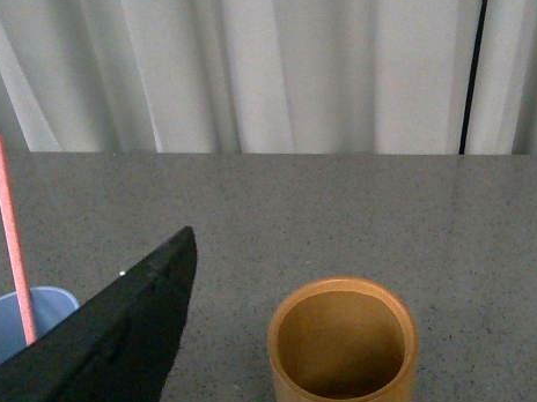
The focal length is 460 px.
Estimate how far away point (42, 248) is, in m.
0.50
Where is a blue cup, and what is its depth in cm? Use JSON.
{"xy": [12, 326], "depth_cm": 30.8}
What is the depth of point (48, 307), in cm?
31.0
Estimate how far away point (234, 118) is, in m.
0.68
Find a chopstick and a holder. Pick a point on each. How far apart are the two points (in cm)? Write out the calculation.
Chopstick: at (10, 229), depth ~ 29.8 cm
Holder: at (344, 345), depth ~ 30.8 cm
Offset across the image ~ 23.2 cm
Depth offset = 30.8 - 29.8 = 1.0 cm
Total distance = sqrt(offset across the image**2 + depth offset**2) = sqrt(23.2**2 + 1.0**2) = 23.2 cm
